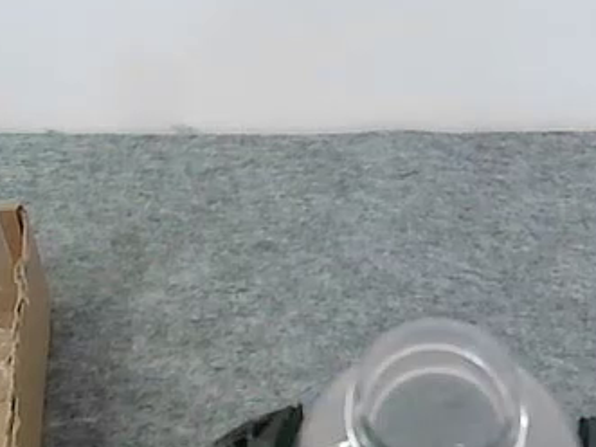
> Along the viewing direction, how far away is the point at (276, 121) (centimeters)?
approximately 52.9 cm
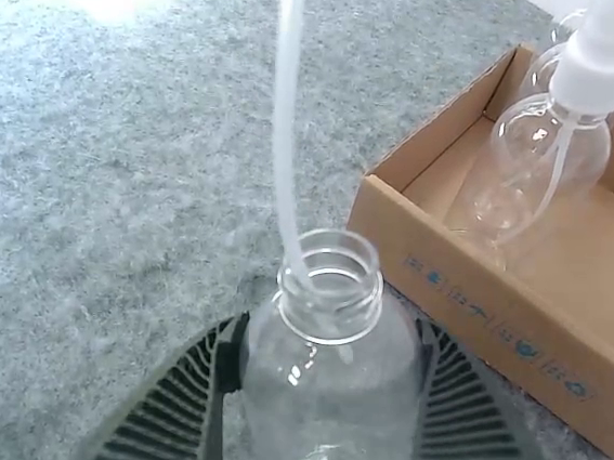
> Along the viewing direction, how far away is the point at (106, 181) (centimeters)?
approximately 29.0 cm
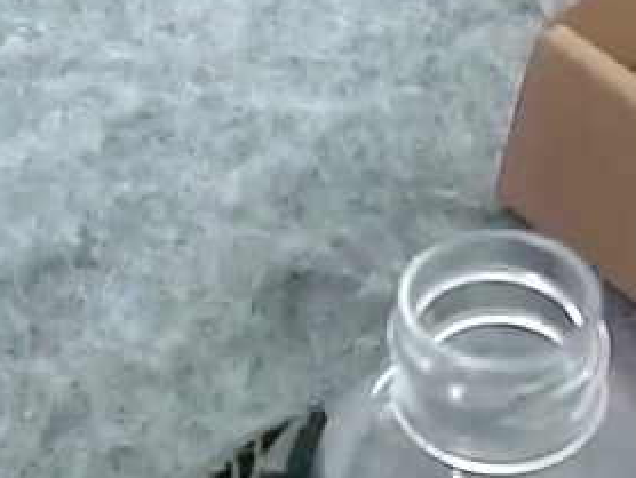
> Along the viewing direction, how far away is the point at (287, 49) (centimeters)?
approximately 28.4 cm
